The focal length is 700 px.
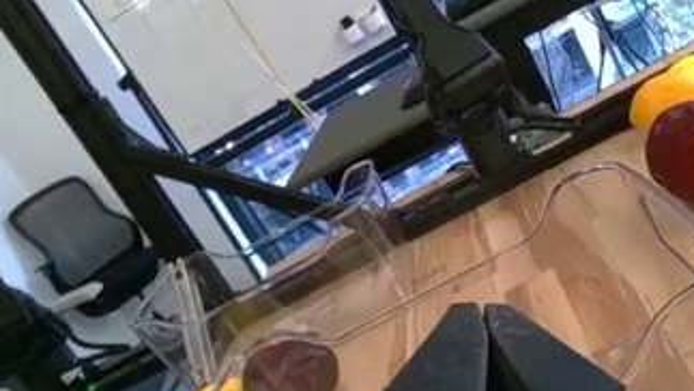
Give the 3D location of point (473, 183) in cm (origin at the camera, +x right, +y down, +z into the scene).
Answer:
(14.4, -1.3, 77.6)

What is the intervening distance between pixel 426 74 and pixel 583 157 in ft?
0.608

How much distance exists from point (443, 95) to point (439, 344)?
2.069 ft

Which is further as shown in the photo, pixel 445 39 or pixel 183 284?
pixel 183 284

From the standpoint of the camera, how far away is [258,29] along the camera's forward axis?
10.983 feet

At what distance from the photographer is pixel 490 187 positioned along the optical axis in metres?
0.754

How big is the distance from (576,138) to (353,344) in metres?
0.328

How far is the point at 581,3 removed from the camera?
1.019 metres

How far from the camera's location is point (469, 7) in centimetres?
108.5

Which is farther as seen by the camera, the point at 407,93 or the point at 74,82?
the point at 407,93

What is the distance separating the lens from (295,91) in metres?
3.417

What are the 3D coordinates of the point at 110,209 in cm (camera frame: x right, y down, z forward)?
(-118.8, 7.4, 371.3)

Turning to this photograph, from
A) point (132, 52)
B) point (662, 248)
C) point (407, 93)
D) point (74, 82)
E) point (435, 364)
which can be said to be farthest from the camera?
point (132, 52)

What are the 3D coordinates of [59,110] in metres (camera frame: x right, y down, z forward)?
(-0.294, -0.087, 0.761)

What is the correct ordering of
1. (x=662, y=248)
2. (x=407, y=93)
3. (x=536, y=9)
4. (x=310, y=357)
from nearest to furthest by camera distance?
1. (x=662, y=248)
2. (x=310, y=357)
3. (x=536, y=9)
4. (x=407, y=93)

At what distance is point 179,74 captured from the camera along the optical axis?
341.9cm

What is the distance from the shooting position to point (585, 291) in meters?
0.473

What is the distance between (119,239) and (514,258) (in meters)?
3.384

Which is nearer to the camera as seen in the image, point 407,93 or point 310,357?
point 310,357

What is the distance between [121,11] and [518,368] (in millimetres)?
3544

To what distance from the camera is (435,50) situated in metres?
0.707

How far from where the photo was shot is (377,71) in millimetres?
3379

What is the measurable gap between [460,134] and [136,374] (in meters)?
0.496
